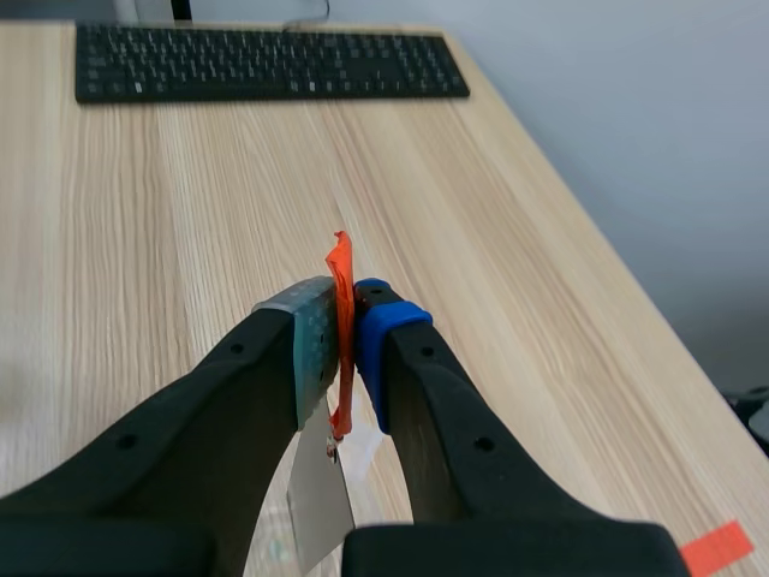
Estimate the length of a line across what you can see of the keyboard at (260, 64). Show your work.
Physical span ~ 40.8 cm
Edge pixels: (76, 64), (455, 64)
Span in the image = 455 - 76 = 379 px
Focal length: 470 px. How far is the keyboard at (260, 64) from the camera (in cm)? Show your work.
Depth = focal length * physical span / span in the image = 470 * 40.8 / 379 = 50.6 cm
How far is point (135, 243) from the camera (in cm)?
36.3
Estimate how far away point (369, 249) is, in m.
0.404
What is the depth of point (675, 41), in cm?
55.1
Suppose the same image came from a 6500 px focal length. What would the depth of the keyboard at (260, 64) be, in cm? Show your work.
Depth = focal length * physical span / span in the image = 6500 * 40.8 / 379 = 699.7 cm
